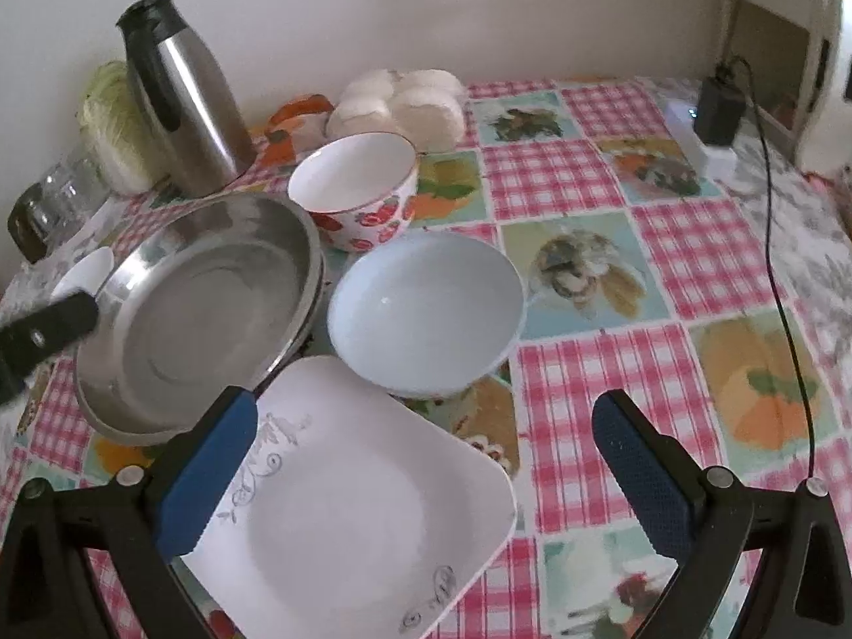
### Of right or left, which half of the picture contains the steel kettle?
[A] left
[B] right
A

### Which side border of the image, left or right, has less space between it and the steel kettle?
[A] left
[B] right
A

